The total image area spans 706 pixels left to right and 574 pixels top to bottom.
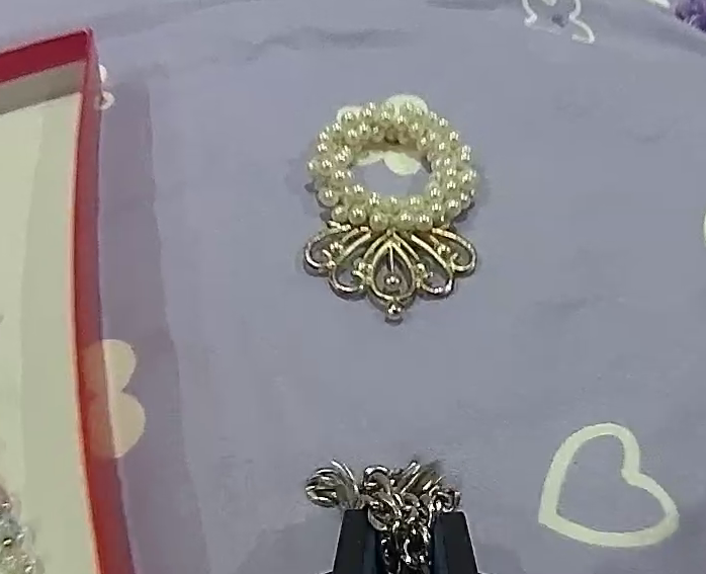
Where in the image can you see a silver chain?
(395, 507)

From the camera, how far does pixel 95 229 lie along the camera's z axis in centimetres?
18.9

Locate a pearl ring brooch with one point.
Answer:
(395, 203)

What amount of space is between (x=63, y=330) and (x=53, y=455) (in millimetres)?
40

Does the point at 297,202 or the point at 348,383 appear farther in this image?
the point at 297,202

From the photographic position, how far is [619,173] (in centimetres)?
23.4

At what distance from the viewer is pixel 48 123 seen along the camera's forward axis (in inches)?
9.14

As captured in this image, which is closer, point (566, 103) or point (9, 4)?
point (566, 103)

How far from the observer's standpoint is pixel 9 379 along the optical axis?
0.523ft

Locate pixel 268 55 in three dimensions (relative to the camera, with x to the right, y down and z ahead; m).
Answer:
(-0.037, -0.101, 0.257)

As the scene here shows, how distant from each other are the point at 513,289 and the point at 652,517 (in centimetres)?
8.2

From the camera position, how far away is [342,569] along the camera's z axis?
0.096m

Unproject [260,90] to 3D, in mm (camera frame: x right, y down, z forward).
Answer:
(-38, -80, 244)

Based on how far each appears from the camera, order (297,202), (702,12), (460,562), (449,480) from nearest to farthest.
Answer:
1. (460,562)
2. (449,480)
3. (297,202)
4. (702,12)

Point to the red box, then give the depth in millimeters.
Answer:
[86,334], 147 millimeters

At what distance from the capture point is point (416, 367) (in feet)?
0.563

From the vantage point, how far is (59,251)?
0.621 ft

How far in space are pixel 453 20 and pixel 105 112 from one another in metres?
0.166

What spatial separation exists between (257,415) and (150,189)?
9.6 centimetres

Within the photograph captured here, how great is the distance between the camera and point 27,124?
0.232 meters
